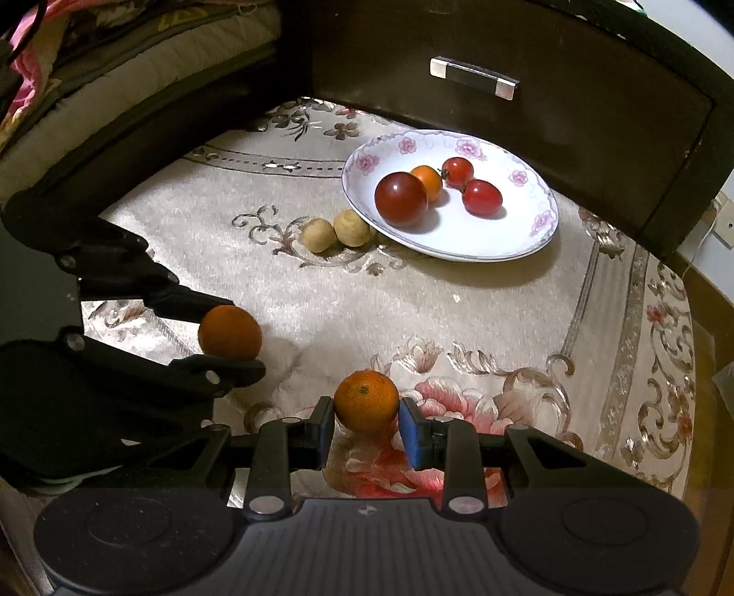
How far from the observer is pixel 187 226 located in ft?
0.862

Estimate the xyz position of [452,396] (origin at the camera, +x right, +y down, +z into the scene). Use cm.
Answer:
(4.9, 4.3, 19.3)

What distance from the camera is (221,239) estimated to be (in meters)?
0.255

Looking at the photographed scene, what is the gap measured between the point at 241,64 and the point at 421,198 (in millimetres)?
341

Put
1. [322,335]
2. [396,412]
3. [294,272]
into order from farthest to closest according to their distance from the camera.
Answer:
1. [294,272]
2. [322,335]
3. [396,412]

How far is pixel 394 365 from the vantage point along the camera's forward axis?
20.3 centimetres

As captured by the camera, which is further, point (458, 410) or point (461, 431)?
point (458, 410)

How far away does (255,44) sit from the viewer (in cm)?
32.0

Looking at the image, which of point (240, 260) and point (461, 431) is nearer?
point (461, 431)

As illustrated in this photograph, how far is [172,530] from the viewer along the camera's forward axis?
0.136 ft

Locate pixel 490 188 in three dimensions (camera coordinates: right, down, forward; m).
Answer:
(0.099, -0.111, 0.251)

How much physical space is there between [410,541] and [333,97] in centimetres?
47.8

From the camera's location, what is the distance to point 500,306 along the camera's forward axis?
0.748ft

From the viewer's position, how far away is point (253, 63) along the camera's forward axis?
0.343 meters

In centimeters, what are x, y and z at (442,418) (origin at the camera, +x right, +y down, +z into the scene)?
(4.0, 5.3, 18.2)

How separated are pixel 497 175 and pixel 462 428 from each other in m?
0.280

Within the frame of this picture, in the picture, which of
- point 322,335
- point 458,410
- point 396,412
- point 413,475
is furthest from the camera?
point 322,335

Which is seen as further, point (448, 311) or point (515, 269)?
point (515, 269)

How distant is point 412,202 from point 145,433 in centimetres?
21.6

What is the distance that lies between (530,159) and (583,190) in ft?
0.218

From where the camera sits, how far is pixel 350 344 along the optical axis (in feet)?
0.691

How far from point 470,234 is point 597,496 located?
0.775 feet

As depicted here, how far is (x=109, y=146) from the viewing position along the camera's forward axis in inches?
9.66
